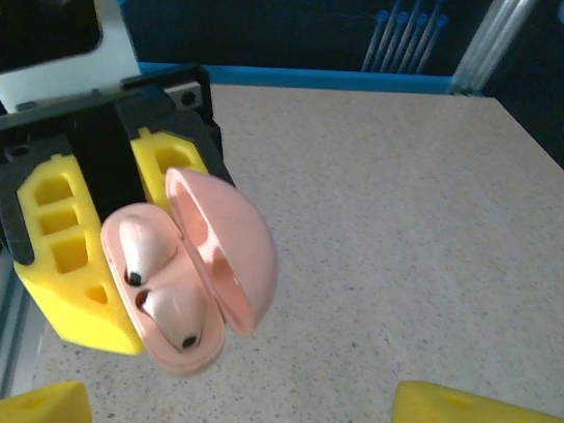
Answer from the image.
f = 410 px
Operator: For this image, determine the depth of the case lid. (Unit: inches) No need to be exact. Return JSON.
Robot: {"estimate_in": 4}
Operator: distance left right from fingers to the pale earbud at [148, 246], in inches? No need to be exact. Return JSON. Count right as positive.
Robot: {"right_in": -1}
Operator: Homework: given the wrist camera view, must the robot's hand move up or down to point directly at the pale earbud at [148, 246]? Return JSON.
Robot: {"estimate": "up"}
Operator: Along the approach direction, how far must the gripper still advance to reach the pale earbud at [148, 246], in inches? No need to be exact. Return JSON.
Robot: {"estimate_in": 1}
